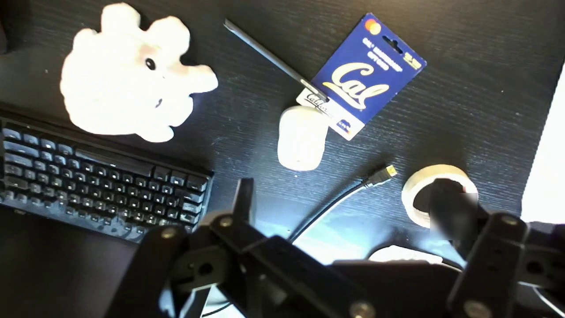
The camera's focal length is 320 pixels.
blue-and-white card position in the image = (359, 79)
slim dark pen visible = Yes
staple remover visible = No
